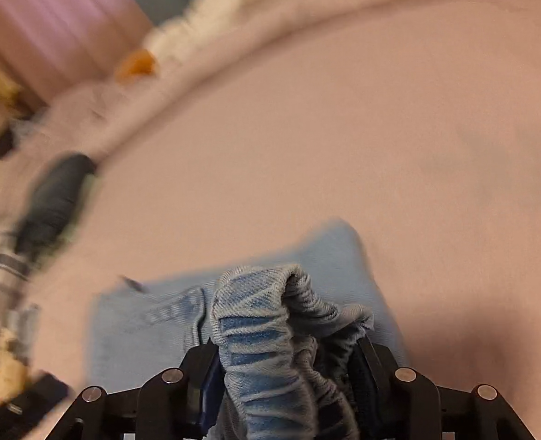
Which object lies further away from the lens, the point seen at x=143, y=324 or pixel x=382, y=429? Return JSON. -> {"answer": "point seen at x=143, y=324"}
What distance is pixel x=477, y=123 from the camera at in inches? Return JSON. -> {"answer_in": 6.0}
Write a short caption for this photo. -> Gripper holding bunched blue fabric
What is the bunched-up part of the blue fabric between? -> your black gripper fingers
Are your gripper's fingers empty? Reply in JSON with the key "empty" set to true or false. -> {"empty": false}
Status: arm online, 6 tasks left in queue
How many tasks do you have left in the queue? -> 6 tasks
